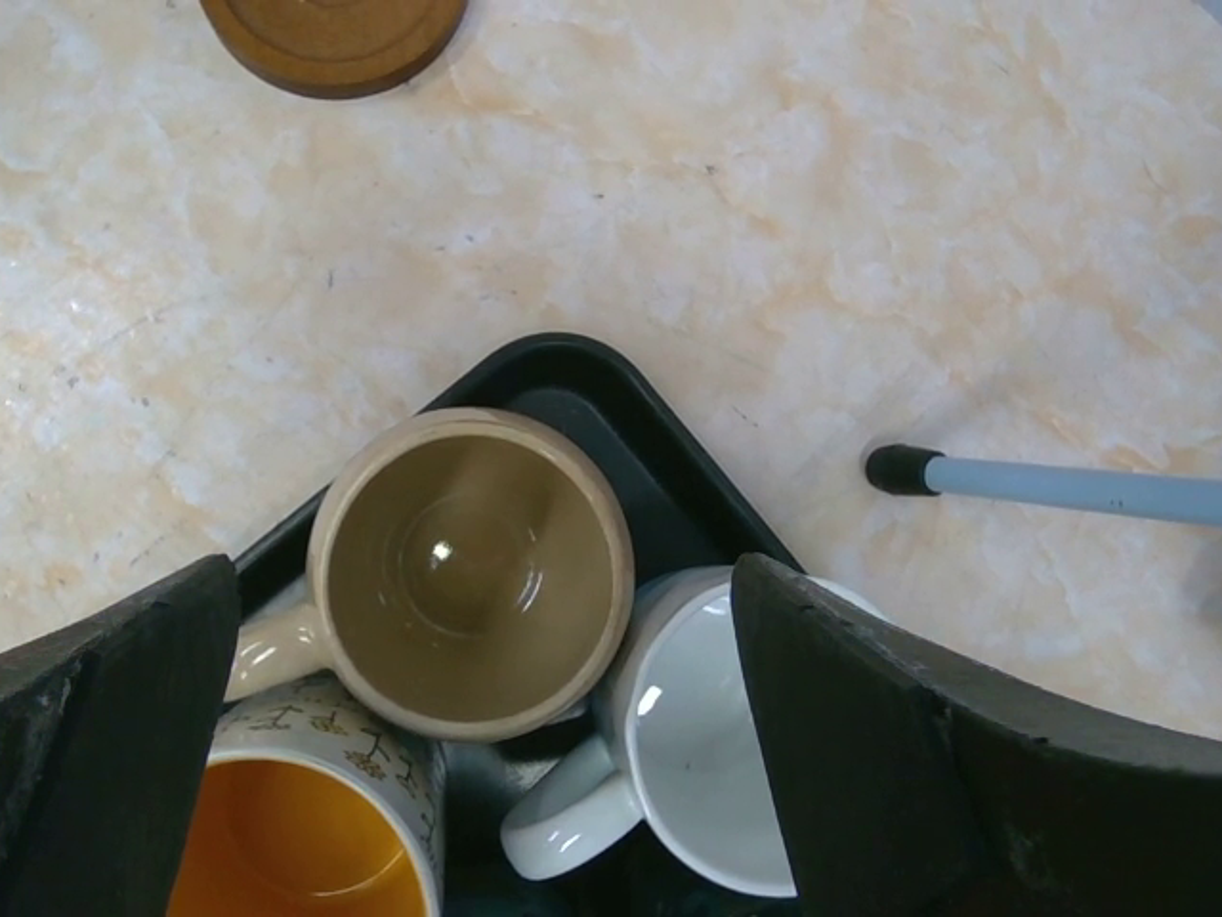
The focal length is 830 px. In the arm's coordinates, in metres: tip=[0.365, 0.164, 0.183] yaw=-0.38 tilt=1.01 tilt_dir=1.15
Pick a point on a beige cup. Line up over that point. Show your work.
Beige cup: pixel (463, 616)
Going straight down, the gripper lands at: (463, 578)
Error right in the image ~ 0.000 m
Error up in the image ~ -0.014 m
Image right, in the arm's axes = (cos(yaw), sin(yaw)) = (cos(-0.38), sin(-0.38)) = (0.929, -0.371)
Image up, in the arm's axes = (-sin(yaw), cos(yaw)) = (0.371, 0.929)
Move = error right * image right + error up * image up = 0.000 * (0.929, -0.371) + (-0.014) * (0.371, 0.929) = (-0.005, -0.013) m
New position = tip + move = (0.365, 0.164) + (-0.005, -0.013) = (0.360, 0.151) m
Length of the move = sqrt((-0.005)**2 + (-0.013)**2) = 0.014 m
Lined up before moving (within 0.02 m)? 0.014 < 0.02, so yes
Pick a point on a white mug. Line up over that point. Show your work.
White mug: pixel (665, 768)
Going straight down, the gripper lands at: (463, 578)
Error right in the image ~ 0.056 m
Error up in the image ~ -0.053 m
Image right, in the arm's axes = (cos(yaw), sin(yaw)) = (cos(-0.38), sin(-0.38)) = (0.929, -0.371)
Image up, in the arm's axes = (-sin(yaw), cos(yaw)) = (0.371, 0.929)
Move = error right * image right + error up * image up = 0.056 * (0.929, -0.371) + (-0.053) * (0.371, 0.929) = (0.032, -0.070) m
New position = tip + move = (0.365, 0.164) + (0.032, -0.070) = (0.397, 0.094) m
Length of the move = sqrt(0.032**2 + (-0.070)**2) = 0.077 m
Lined up before moving (within 0.02 m)? 0.077 >= 0.02, so no
